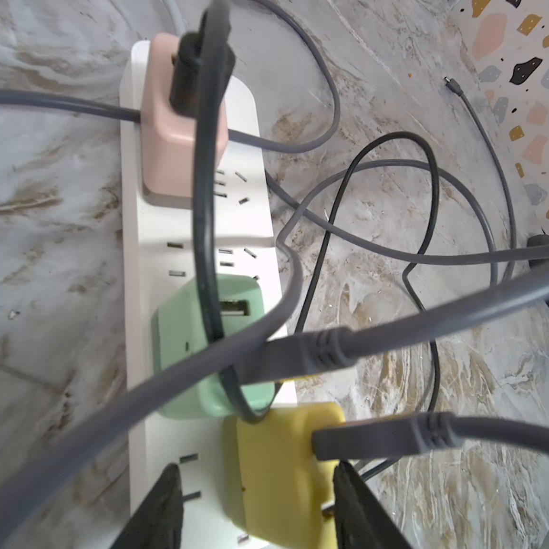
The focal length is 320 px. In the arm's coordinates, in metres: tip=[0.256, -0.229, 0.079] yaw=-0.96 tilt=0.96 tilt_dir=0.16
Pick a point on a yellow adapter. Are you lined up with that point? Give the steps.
Yellow adapter: at (279, 495)
Spot straight below the gripper: (206, 467)
Error right in the image ≈ 0.009 m
Error up in the image ≈ -0.005 m
Image right, in the arm's axes = (cos(yaw), sin(yaw)) = (cos(-0.96), sin(-0.96)) = (0.574, -0.819)
Image up, in the arm's axes = (-sin(yaw), cos(yaw)) = (0.819, 0.574)
Move = error right × image right + error up × image up = 0.009 × (0.574, -0.819) + (-0.005) × (0.819, 0.574) = (0.001, -0.010) m
Goal = tip + move = (0.256, -0.229) + (0.001, -0.010) = (0.257, -0.239) m
Length of the move = √(0.001² + (-0.010)²) = 0.010 m
Lined up (within 0.02 m)? 0.010 < 0.02, so yes
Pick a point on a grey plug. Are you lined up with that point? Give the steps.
Grey plug: at (375, 439)
Spot straight below the gripper: (206, 467)
Error right in the image ≈ 0.015 m
Error up in the image ≈ 0.011 m
Image right, in the arm's axes = (cos(yaw), sin(yaw)) = (cos(-0.96), sin(-0.96)) = (0.574, -0.819)
Image up, in the arm's axes = (-sin(yaw), cos(yaw)) = (0.819, 0.574)
Move = error right × image right + error up × image up = 0.015 × (0.574, -0.819) + 0.011 × (0.819, 0.574) = (0.018, -0.006) m
Goal = tip + move = (0.256, -0.229) + (0.018, -0.006) = (0.274, -0.235) m
Length of the move = √(0.018² + (-0.006)²) = 0.019 m
Lined up (within 0.02 m)? 0.019 < 0.02, so yes
